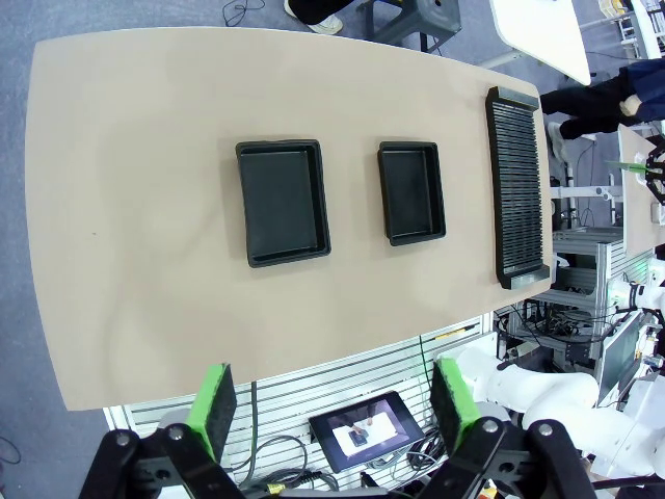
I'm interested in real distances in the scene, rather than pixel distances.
| point-to-point distance pixel (64, 452)–pixel (394, 204) | 65.3 inches. |
| depth of pixel (88, 100) | 17.5 inches. |
| pixel (449, 261) range from camera | 30.6 inches. |
